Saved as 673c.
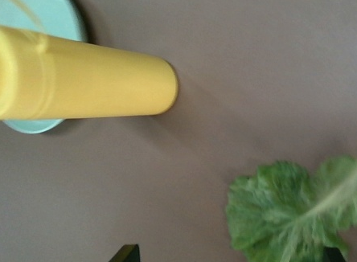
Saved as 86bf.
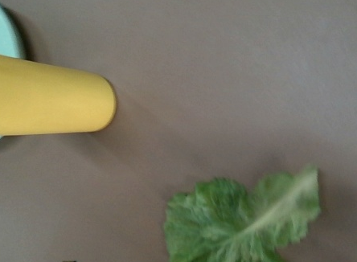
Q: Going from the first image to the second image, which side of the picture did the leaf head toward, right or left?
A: left
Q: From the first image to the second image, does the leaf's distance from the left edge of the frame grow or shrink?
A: shrink
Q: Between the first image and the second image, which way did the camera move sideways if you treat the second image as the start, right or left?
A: left
